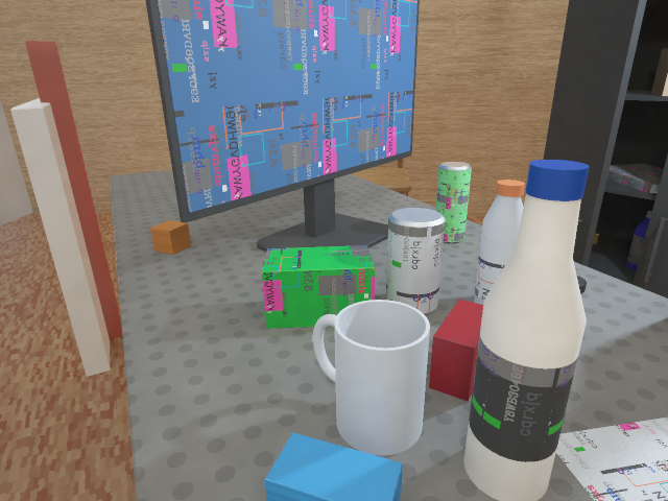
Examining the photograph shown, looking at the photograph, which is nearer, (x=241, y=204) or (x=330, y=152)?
(x=241, y=204)

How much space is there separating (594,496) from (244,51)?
1.892 ft

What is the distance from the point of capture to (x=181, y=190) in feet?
1.746

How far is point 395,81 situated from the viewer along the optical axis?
2.739 ft

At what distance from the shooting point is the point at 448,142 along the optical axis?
281.5 cm

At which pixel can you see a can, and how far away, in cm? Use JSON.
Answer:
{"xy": [453, 198], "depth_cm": 72.8}

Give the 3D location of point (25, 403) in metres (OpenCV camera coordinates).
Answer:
(-0.949, 0.471, 1.347)

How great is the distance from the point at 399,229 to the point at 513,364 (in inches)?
10.06

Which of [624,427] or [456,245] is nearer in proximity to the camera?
[624,427]

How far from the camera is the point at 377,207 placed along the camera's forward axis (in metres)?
0.973

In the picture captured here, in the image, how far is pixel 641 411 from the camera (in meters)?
0.385

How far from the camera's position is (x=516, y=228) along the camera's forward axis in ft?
1.636

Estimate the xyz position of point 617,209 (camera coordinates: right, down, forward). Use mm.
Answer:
(866, -126, 1338)

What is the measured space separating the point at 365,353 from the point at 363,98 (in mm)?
572

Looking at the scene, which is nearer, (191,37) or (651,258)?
(191,37)

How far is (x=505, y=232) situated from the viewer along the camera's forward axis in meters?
0.501

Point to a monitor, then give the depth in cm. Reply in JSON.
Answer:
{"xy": [284, 103], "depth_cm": 63.0}

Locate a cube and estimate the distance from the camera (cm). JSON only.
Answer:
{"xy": [170, 237], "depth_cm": 72.5}

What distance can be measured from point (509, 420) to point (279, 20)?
21.72 inches

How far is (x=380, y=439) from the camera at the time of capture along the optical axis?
340mm

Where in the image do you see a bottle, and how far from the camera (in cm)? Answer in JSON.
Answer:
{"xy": [498, 235], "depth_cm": 50.6}
